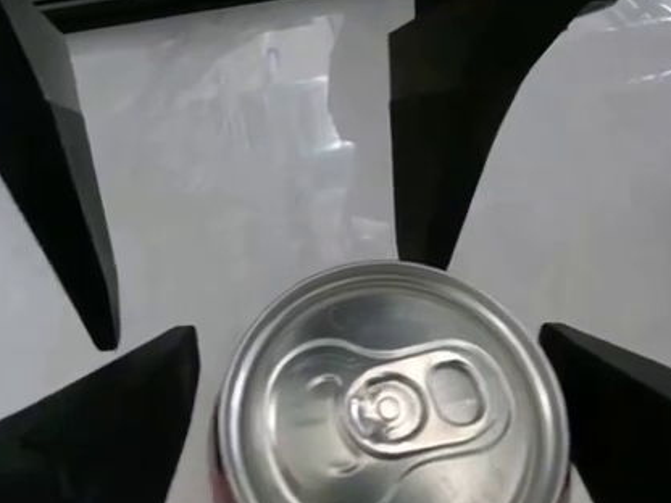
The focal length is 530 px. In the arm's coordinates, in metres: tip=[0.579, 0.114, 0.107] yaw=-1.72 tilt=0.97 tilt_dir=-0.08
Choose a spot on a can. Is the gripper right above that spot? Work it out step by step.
Can: pixel (391, 434)
Going straight down, the gripper lands at: (368, 361)
Offset right in the picture: about 0.003 m
Offset up in the picture: about -0.019 m
Picture right, in the arm's axes = (cos(yaw), sin(yaw)) = (cos(-1.72), sin(-1.72)) = (-0.149, -0.989)
Picture up, in the arm's axes = (-sin(yaw), cos(yaw)) = (0.989, -0.149)
Move = offset right * picture right + offset up * picture up = 0.003 * (-0.149, -0.989) + (-0.019) * (0.989, -0.149) = (-0.019, 0.000) m
Target = tip + move = (0.579, 0.114) + (-0.019, 0.000) = (0.560, 0.114) m
Length of the move = sqrt((-0.019)^2 + 0.000^2) = 0.019 m
Lined up (within 0.02 m)? 0.019 < 0.02, so yes
